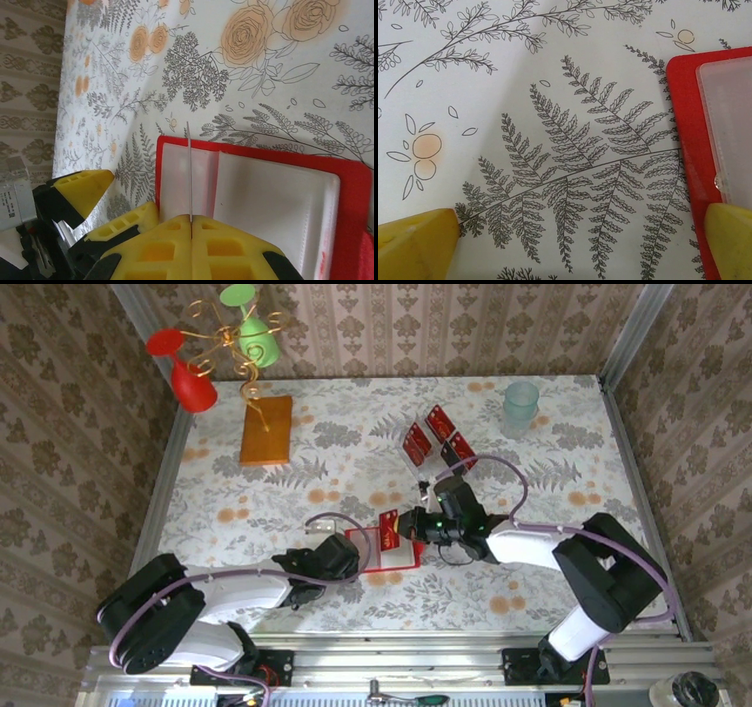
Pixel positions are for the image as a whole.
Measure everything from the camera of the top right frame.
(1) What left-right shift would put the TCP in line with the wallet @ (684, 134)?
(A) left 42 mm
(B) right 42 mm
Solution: (B)
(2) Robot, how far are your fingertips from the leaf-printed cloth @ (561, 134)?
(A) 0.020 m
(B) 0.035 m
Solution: (B)
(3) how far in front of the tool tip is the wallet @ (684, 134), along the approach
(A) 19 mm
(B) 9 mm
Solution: (A)
